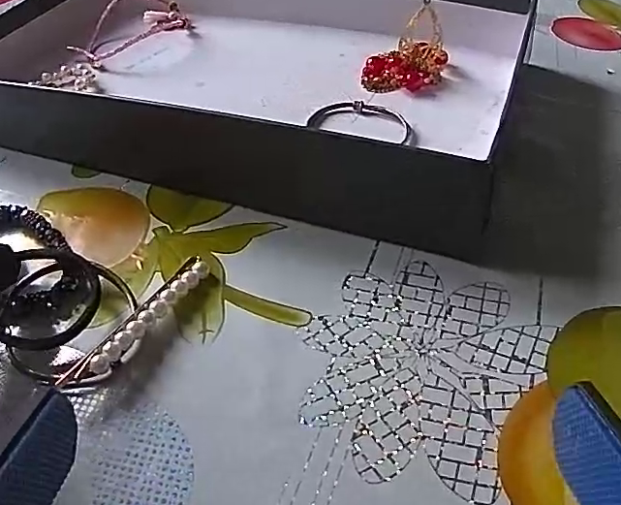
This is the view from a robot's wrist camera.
In this picture, how far from the camera is the point at 587,80? Reply in plain English. Maybe 290mm.
How far is the point at 36,314 from where the picture was taken? Reply in plain English. It's 190mm away.
I want to know how far the point at 78,325 is from the camera. Reply in plain English. Roughly 181mm.
Estimate the camera's range to the point at 257,402. Reply in plain English. Approximately 165mm.
